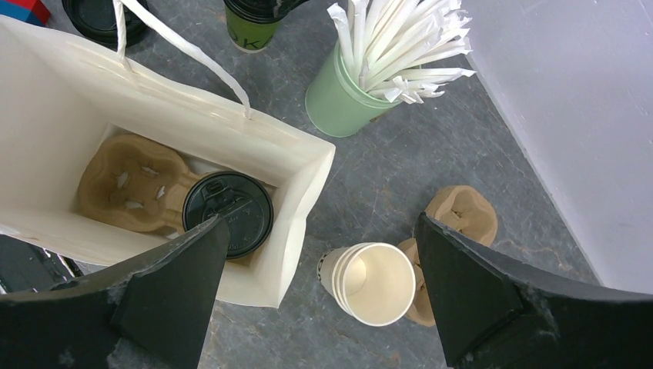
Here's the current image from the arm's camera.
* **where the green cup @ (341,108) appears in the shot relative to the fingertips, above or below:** Above
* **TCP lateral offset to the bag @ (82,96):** Left: 21.7cm
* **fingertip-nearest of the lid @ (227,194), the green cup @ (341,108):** The lid
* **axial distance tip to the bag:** 16.9cm
